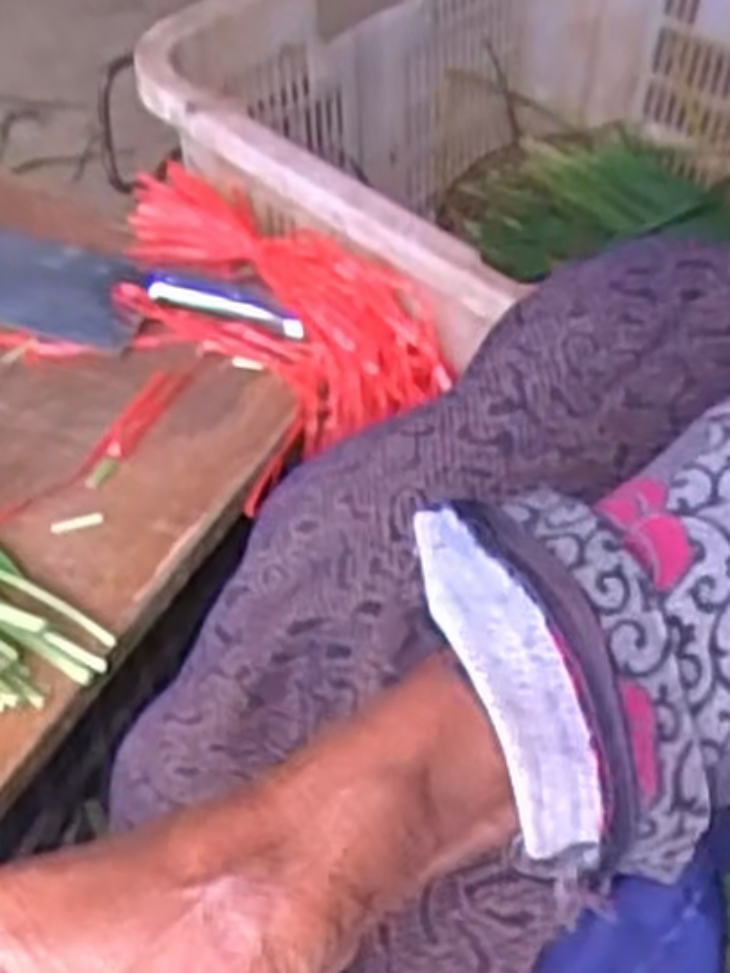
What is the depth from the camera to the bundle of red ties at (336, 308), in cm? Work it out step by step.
Opposite edges: (171, 164), (389, 414)
Physical size across the view ≈ 20.5 cm
Apparent size = √((389 − 171)² + (414 − 164)²) = 332 px
Focal length ≈ 1390 px
Distance from the camera = focal length × physical size / apparent size = 1390 × 20.5 / 332 = 85.8 cm
